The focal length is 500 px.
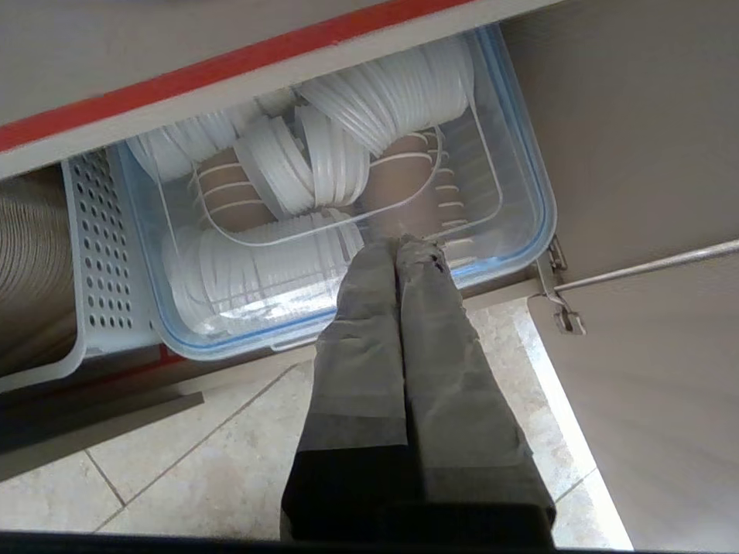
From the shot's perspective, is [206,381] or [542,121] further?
[206,381]

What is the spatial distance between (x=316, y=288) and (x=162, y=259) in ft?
0.417

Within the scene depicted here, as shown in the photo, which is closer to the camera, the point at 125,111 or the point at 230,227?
the point at 125,111

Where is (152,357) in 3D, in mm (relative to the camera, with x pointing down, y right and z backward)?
(100, -268, -604)

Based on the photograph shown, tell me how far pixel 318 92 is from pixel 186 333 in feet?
0.697

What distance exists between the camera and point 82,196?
1.395ft

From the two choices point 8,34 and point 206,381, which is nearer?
point 8,34

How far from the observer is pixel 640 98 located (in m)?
0.258

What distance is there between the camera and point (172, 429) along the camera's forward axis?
2.216 feet

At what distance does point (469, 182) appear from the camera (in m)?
0.394

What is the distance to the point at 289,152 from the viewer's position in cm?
39.4

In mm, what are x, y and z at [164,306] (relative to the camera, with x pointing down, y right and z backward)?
(22, -157, -376)

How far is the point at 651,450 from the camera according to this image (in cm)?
39.9

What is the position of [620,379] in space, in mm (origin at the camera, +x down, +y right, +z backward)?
(83, 202, -409)

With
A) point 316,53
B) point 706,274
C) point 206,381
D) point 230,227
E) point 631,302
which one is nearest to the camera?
point 316,53

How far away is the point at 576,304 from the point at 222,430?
1.574ft

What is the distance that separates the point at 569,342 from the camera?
50.9cm

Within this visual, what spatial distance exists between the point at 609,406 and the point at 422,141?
294 millimetres

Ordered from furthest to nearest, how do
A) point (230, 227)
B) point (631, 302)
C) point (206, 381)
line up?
point (206, 381) > point (230, 227) > point (631, 302)

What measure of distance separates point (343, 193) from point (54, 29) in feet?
0.806

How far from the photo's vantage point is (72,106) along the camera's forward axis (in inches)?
6.98

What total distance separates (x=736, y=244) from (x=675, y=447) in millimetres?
197

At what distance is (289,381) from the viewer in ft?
2.213
